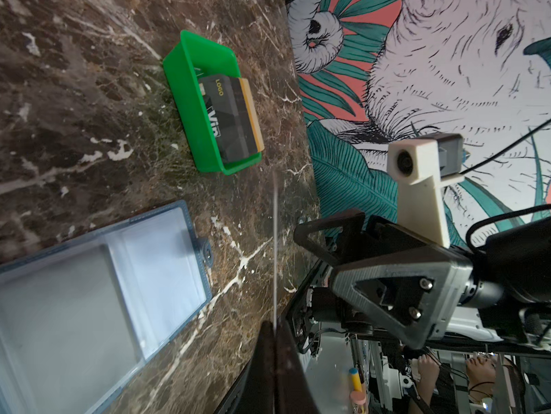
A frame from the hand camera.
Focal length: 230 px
[request] Tell which is farther away: the point at <432, 101> or the point at <96, 215>.
a: the point at <96, 215>
b: the point at <432, 101>
[reply] b
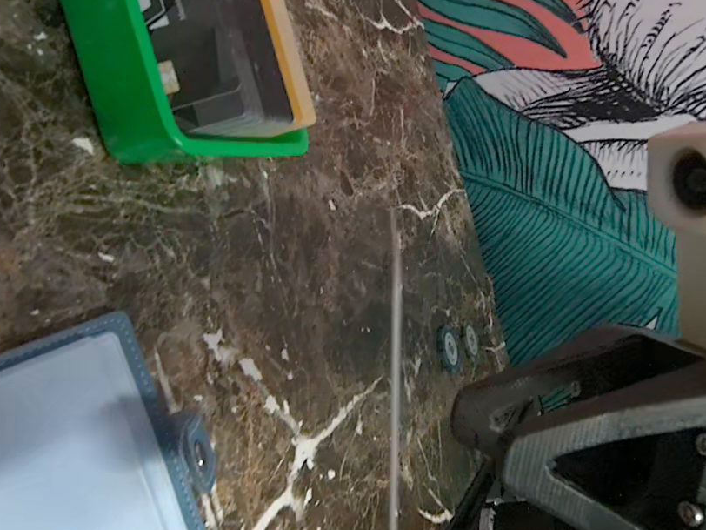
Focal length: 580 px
[request] Tell which is farther away: the point at <402, 176> or the point at <85, 417>.
a: the point at <85, 417>
b: the point at <402, 176>
[reply] b
